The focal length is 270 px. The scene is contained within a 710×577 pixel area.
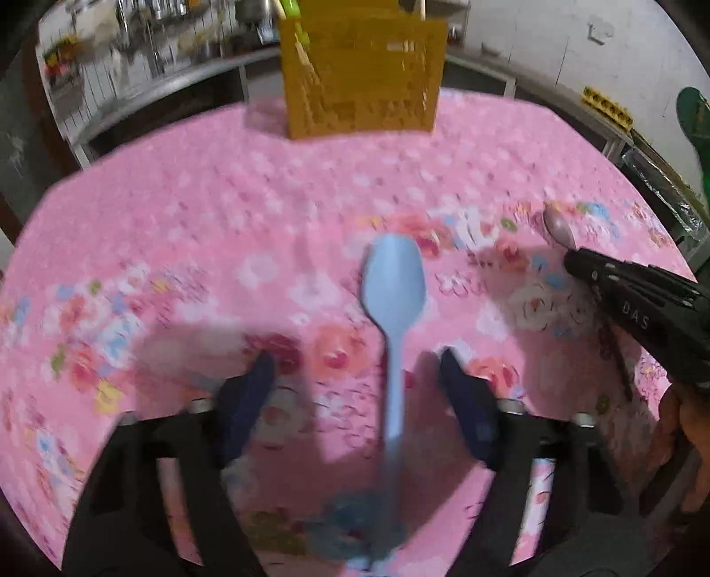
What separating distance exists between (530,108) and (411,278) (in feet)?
1.720

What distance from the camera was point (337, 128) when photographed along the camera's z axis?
0.782 ft

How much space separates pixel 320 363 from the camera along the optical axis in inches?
4.89

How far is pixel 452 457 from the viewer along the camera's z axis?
99 millimetres

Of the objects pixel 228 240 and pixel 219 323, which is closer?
pixel 219 323

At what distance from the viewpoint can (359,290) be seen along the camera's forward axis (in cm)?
14.6

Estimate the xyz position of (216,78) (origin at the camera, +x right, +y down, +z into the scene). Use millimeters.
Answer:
(-491, -727, 678)

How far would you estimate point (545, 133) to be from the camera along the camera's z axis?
0.307m

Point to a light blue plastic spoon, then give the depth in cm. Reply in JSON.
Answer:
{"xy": [392, 284], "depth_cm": 14.2}

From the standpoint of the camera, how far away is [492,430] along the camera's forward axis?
0.217ft

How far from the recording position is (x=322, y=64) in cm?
17.9

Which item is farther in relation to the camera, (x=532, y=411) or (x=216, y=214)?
(x=216, y=214)

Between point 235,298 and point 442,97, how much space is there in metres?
0.400

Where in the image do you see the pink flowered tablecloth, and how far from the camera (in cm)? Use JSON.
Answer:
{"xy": [199, 199], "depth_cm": 18.8}

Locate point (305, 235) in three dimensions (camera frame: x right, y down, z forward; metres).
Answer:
(-0.031, -0.030, 0.167)

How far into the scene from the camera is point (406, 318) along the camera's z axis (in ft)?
0.441

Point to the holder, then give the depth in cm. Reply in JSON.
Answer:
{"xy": [361, 76], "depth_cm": 19.5}

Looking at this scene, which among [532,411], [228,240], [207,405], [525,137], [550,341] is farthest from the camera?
[525,137]

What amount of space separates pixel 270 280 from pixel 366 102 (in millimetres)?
194

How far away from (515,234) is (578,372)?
0.108 metres
